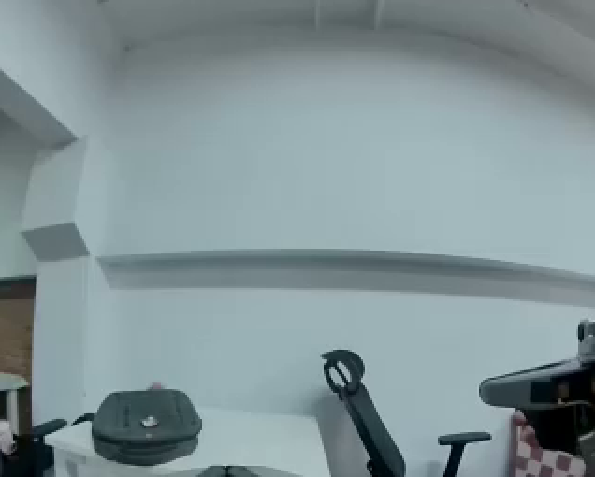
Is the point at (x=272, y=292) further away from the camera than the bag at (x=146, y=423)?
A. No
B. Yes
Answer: B
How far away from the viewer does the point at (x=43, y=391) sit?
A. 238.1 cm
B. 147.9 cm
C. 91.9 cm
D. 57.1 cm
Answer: C
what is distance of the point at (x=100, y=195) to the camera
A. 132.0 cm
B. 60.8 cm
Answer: A
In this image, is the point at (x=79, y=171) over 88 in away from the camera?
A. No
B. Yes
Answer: A
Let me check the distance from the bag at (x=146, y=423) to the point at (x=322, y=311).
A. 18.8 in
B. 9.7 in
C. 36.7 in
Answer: C
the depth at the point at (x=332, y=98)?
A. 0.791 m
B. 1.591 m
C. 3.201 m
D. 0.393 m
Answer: B
